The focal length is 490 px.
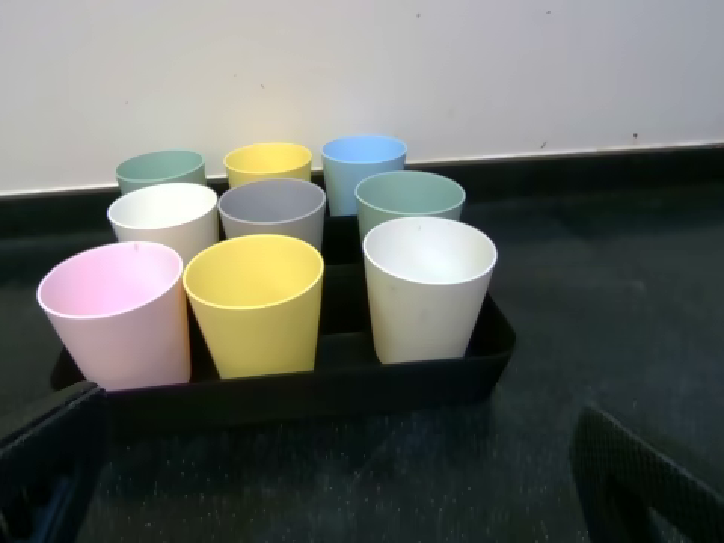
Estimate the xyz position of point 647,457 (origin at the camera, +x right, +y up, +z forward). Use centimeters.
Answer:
(4.1, -2.7, 7.4)

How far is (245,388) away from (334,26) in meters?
0.319

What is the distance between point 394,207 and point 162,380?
20.3 centimetres

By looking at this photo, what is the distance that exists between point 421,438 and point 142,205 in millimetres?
244

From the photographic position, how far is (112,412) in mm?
246

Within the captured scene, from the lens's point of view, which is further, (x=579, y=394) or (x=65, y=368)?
(x=579, y=394)

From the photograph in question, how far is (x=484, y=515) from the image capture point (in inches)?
9.31

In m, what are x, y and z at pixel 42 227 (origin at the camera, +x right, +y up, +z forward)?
(-0.312, 0.044, 0.449)

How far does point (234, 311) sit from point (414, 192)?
0.616ft

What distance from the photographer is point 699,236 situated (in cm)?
48.0

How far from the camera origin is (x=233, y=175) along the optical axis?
0.378 m

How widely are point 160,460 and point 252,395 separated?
6.1cm

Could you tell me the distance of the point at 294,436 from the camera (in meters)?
0.271

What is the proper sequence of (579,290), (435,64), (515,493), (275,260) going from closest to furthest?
(515,493) < (275,260) < (579,290) < (435,64)

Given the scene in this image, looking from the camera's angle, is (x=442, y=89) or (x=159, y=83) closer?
(x=159, y=83)

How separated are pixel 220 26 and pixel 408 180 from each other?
206 millimetres

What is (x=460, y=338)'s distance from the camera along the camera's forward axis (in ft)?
0.903

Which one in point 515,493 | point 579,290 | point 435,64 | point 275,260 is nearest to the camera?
point 515,493

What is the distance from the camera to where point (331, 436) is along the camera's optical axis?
27.2 centimetres

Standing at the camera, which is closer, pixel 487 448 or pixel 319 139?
pixel 487 448

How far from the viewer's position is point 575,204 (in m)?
0.535

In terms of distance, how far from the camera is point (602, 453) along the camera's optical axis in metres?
0.083

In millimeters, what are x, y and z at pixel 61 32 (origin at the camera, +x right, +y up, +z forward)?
(-247, 197, 377)
